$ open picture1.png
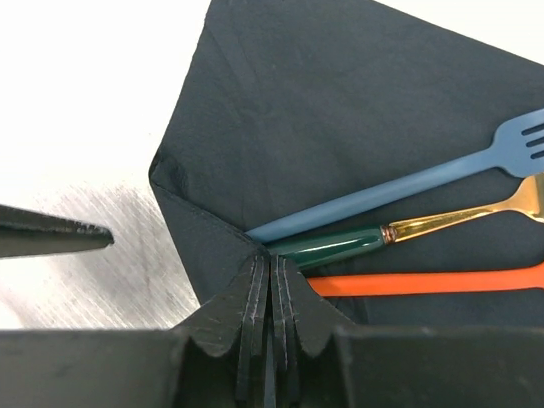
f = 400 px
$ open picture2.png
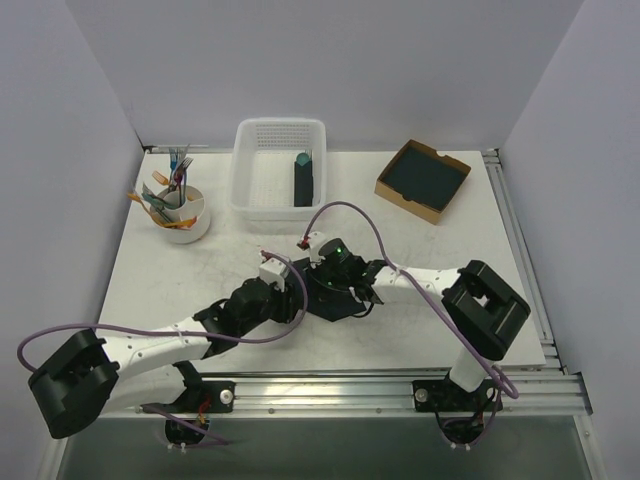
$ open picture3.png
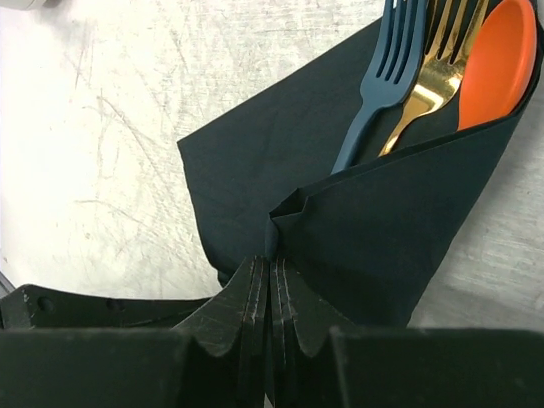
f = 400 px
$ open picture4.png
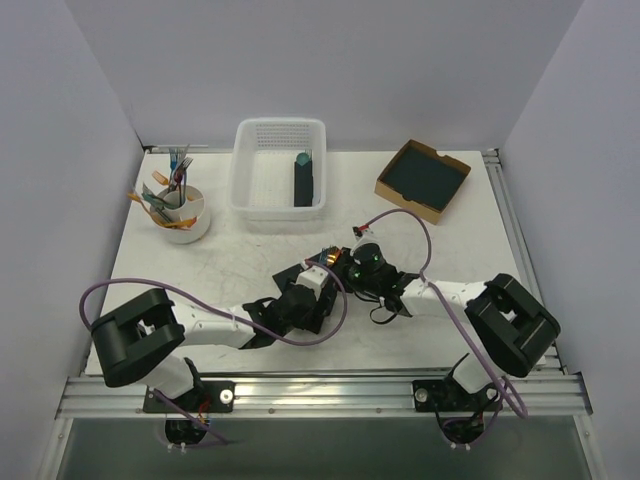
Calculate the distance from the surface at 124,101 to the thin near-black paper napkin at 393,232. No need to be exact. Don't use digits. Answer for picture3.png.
Twenty-six centimetres
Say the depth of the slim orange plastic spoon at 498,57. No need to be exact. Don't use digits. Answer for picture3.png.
Thirteen centimetres
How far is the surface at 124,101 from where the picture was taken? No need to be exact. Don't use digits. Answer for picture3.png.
Thirty-two centimetres
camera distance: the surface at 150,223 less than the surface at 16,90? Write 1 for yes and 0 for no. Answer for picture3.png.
1
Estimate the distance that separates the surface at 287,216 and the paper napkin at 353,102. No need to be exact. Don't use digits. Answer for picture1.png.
Six centimetres
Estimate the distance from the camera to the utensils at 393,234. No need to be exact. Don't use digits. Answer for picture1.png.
Sixteen centimetres
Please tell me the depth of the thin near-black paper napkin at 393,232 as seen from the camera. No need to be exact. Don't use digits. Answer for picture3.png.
Fifteen centimetres
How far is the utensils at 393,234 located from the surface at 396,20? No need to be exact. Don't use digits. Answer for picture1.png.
Nine centimetres
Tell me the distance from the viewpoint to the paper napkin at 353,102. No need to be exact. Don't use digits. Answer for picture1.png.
Seventeen centimetres
